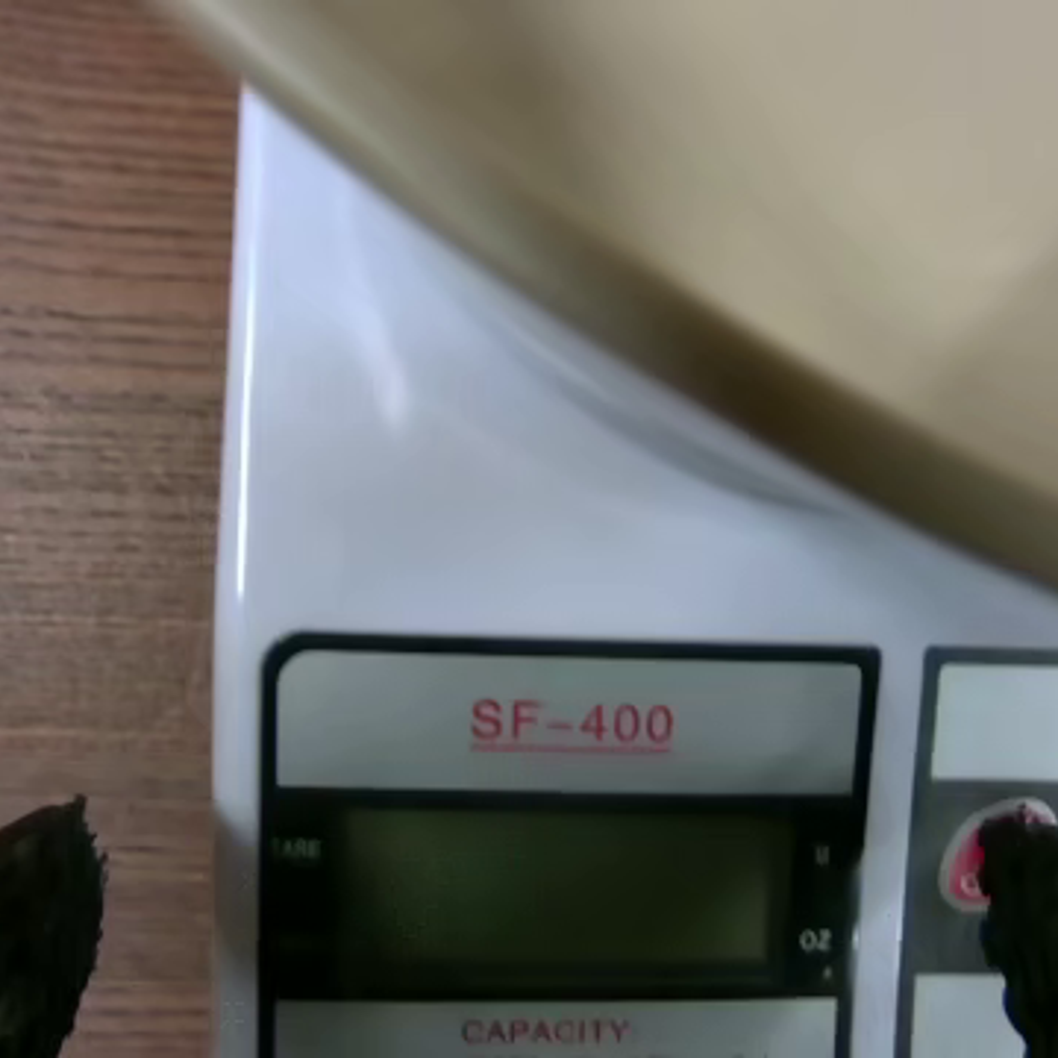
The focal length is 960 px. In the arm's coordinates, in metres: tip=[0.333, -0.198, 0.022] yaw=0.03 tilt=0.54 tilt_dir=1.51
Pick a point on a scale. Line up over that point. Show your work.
Scale: pixel (636, 703)
Spot straight below the gripper: (549, 843)
Offset right in the picture ~ 0.009 m
Offset up in the picture ~ 0.015 m
Picture right, in the arm's axes = (cos(yaw), sin(yaw)) = (cos(0.03), sin(0.03)) = (1.000, 0.030)
Picture up, in the arm's axes = (-sin(yaw), cos(yaw)) = (-0.030, 1.000)
Move = offset right * picture right + offset up * picture up = 0.009 * (1.000, 0.030) + 0.015 * (-0.030, 1.000) = (0.009, 0.015) m
Goal = tip + move = (0.333, -0.198) + (0.009, 0.015) = (0.342, -0.183) m
Distance to move = sqrt(0.009**2 + 0.015**2) = 0.017 m
Already lined up (within 0.02 m)? 0.017 < 0.02, so yes
